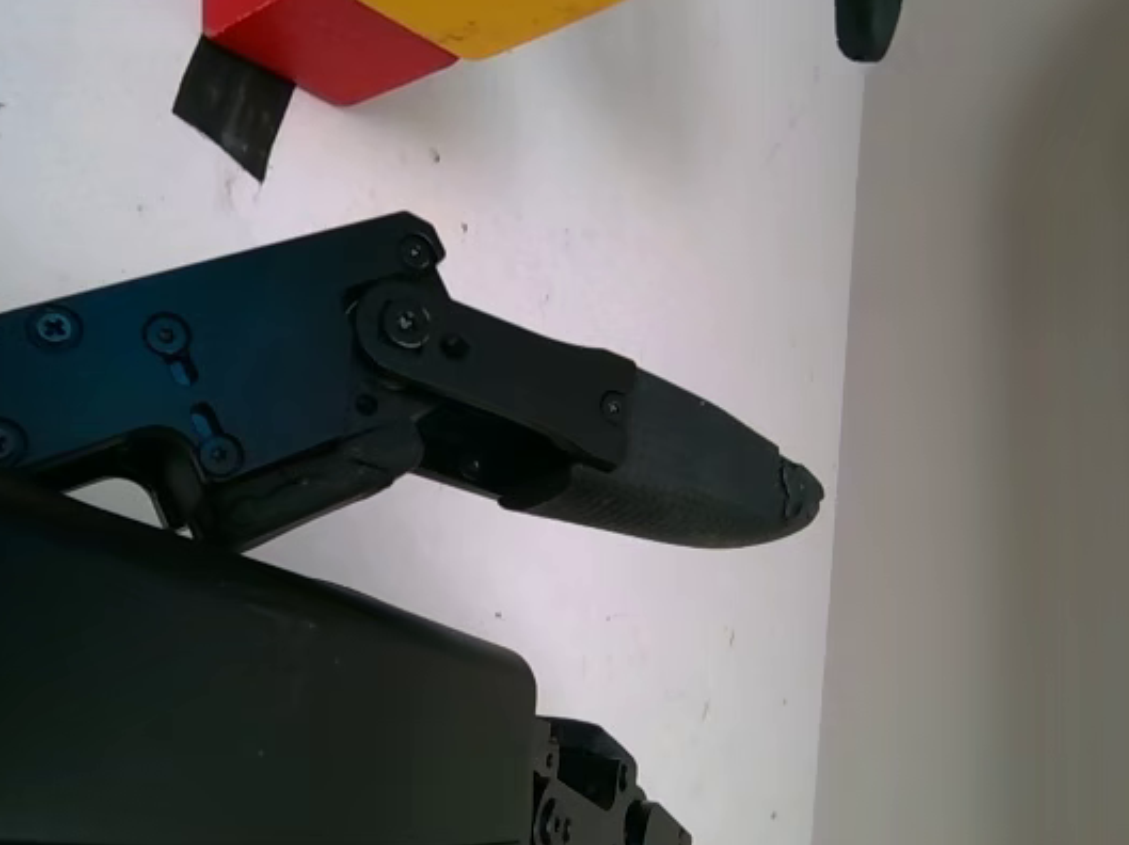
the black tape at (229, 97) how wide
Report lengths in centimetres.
2.9 cm wide.

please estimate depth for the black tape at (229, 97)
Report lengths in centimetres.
Depth: 21.5 cm.

